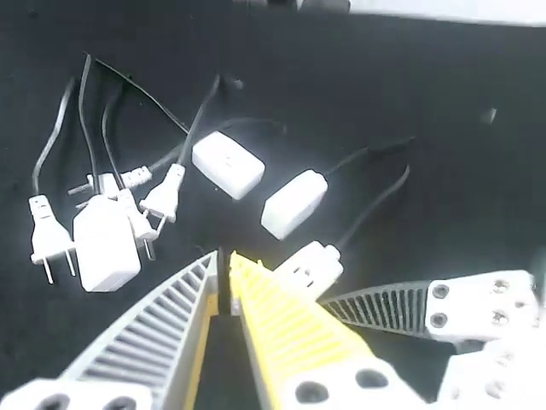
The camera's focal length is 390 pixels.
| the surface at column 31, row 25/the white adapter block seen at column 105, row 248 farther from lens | surface at column 31, row 25 |
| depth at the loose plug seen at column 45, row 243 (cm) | 22.2 |
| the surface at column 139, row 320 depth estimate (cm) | 9.0 |
